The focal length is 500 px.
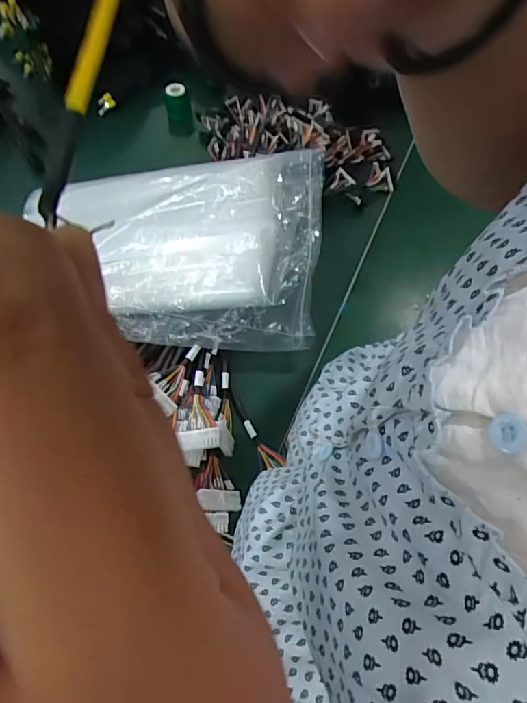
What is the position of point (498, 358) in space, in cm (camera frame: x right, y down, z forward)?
(8.0, 0.2, 16.9)

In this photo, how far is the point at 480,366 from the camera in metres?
0.173

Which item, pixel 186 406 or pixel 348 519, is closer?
pixel 348 519

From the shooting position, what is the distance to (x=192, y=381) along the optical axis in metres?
0.600

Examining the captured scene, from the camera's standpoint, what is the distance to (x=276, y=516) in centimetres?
34.1

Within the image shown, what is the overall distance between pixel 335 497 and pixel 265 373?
40.4cm

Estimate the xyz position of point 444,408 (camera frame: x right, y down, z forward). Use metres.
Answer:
(0.063, 0.020, 0.173)

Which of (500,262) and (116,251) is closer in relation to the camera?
(500,262)

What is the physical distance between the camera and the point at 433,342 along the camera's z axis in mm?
194

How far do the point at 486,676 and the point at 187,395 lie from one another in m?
0.490

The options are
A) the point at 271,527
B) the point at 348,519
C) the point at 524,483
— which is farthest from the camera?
the point at 271,527

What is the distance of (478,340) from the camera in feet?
0.579

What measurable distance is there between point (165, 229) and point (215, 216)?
6.5cm

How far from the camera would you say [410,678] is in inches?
5.79

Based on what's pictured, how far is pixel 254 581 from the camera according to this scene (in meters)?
0.340

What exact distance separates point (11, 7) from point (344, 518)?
0.917 metres

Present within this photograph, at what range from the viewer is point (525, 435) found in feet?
0.497

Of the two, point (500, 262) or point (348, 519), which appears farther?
point (348, 519)

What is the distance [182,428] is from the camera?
55.8 centimetres

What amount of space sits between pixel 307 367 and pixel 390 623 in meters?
0.490

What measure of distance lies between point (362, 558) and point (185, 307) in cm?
43.6

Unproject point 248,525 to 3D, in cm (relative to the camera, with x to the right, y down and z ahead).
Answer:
(-1.1, 12.6, 35.8)

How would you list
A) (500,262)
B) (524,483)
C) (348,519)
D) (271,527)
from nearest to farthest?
(524,483) < (500,262) < (348,519) < (271,527)
